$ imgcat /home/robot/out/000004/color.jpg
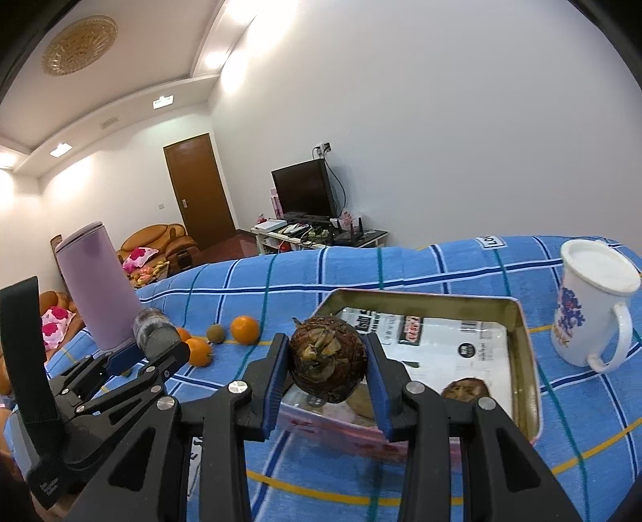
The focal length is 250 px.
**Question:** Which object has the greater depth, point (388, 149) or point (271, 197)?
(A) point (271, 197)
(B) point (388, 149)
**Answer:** (A) point (271, 197)

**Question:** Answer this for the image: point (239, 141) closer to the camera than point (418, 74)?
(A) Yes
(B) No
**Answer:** (B) No

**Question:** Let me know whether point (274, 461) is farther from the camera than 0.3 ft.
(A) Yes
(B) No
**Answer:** (A) Yes

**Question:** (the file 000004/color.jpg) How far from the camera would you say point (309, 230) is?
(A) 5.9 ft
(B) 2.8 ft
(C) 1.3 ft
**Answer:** (A) 5.9 ft

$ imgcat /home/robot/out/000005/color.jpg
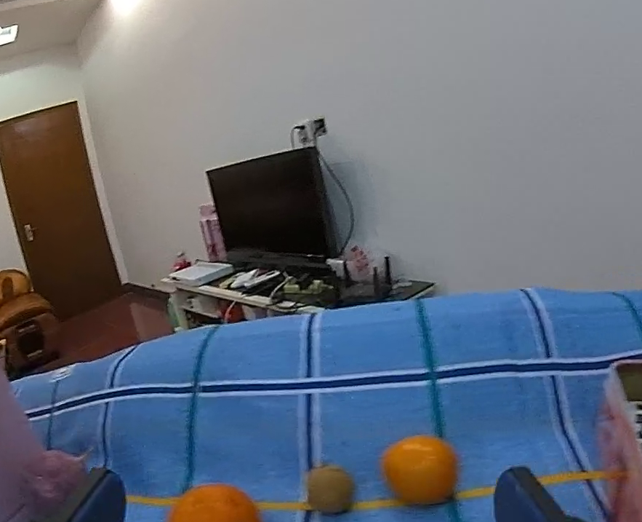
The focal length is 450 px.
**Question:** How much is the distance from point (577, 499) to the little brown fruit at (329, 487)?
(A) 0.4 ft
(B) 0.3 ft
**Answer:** (A) 0.4 ft

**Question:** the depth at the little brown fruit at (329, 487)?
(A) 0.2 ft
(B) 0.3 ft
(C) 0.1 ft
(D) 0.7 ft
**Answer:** (D) 0.7 ft

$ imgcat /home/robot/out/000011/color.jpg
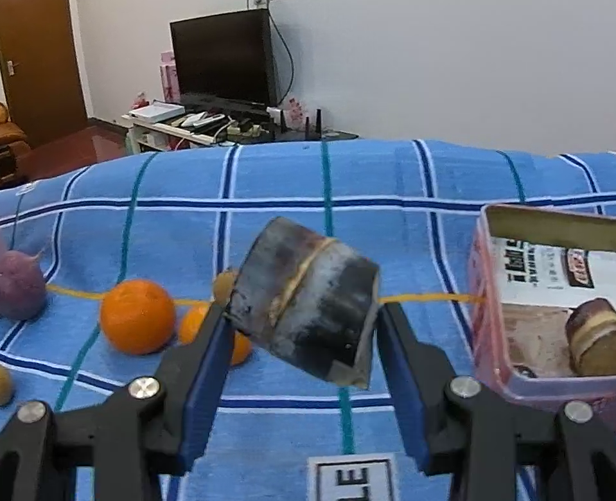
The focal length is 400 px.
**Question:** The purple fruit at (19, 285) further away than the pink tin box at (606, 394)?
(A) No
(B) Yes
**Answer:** (B) Yes

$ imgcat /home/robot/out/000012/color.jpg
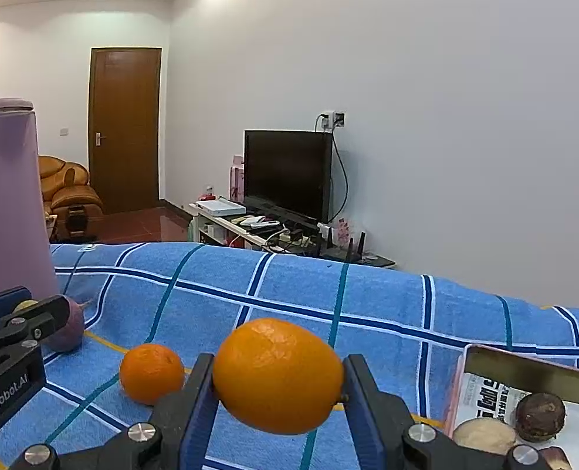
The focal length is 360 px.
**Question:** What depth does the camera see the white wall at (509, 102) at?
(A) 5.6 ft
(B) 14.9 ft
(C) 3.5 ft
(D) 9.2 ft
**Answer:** (C) 3.5 ft

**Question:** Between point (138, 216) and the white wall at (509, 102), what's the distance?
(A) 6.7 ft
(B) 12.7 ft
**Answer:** (B) 12.7 ft

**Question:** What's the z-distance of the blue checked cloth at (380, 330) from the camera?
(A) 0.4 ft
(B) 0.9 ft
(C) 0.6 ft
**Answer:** (B) 0.9 ft

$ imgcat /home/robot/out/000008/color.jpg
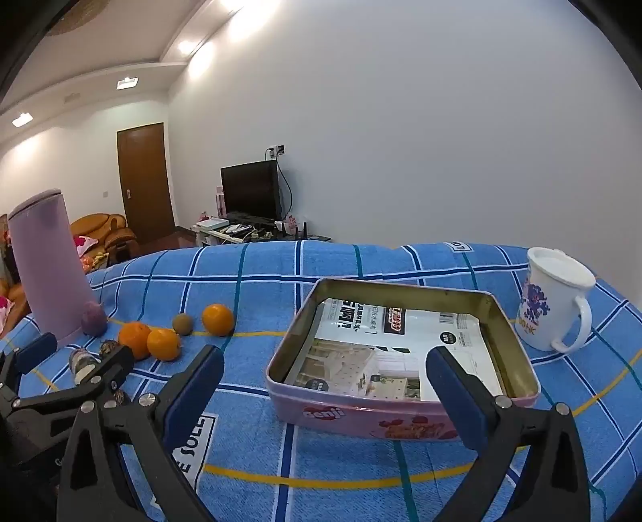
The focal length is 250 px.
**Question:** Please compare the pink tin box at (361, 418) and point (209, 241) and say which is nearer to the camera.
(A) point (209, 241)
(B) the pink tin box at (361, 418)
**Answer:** (B) the pink tin box at (361, 418)

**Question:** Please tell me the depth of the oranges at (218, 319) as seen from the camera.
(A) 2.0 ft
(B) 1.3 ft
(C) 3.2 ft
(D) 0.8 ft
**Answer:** (D) 0.8 ft

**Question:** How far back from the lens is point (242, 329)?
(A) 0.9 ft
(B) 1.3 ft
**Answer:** (A) 0.9 ft

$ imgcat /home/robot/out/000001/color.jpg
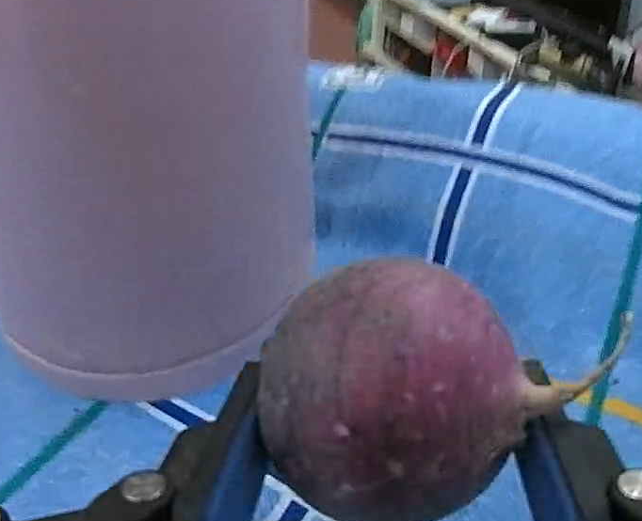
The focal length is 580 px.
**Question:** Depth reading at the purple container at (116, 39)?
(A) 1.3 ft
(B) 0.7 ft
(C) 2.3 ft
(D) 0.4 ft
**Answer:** (D) 0.4 ft

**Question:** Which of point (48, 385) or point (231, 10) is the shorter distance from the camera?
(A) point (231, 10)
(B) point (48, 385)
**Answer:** (A) point (231, 10)

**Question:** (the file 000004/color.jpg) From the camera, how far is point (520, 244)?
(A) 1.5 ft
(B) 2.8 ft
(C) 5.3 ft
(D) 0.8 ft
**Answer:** (D) 0.8 ft

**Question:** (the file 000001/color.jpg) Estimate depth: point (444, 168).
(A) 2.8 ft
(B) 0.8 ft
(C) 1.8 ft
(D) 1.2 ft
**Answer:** (B) 0.8 ft

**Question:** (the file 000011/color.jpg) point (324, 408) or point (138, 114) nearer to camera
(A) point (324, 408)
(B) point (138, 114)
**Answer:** (A) point (324, 408)

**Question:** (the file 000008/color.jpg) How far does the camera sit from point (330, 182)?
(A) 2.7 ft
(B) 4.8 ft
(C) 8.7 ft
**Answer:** (B) 4.8 ft

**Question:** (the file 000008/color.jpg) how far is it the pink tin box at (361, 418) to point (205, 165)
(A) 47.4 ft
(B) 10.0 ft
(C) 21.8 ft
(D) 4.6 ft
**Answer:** (B) 10.0 ft

